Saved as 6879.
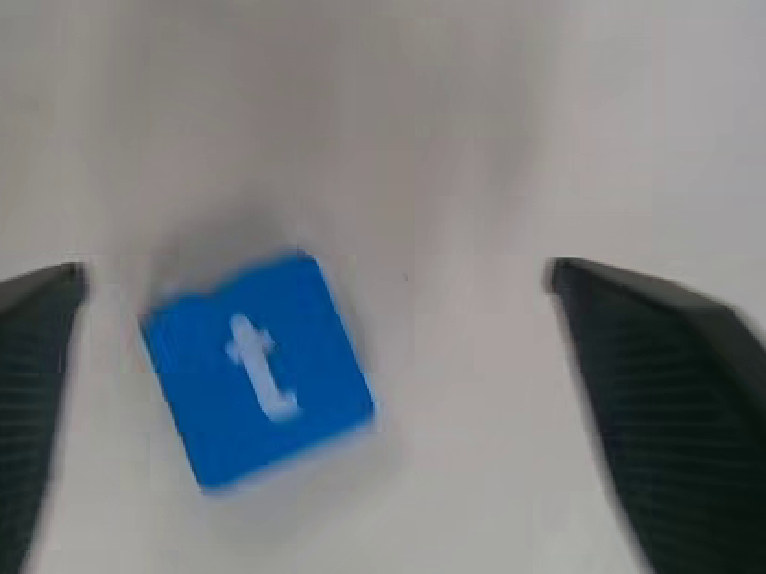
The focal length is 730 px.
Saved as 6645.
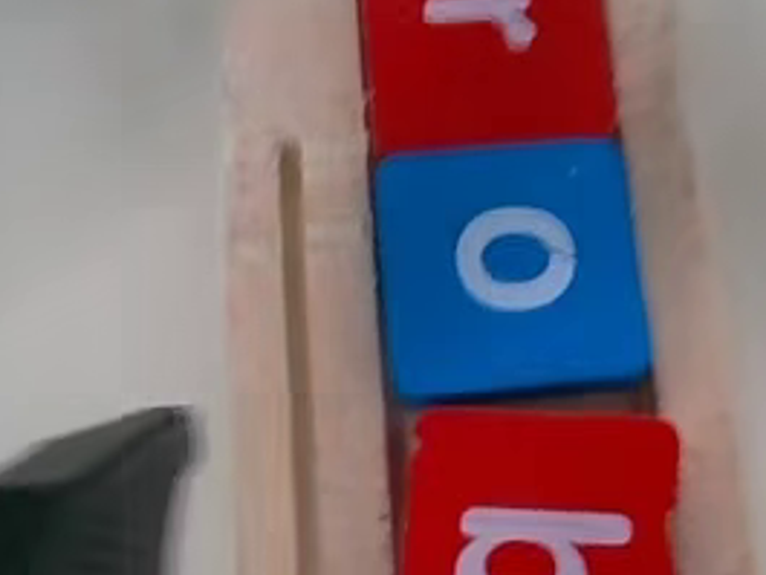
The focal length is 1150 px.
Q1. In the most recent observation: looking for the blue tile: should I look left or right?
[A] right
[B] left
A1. A

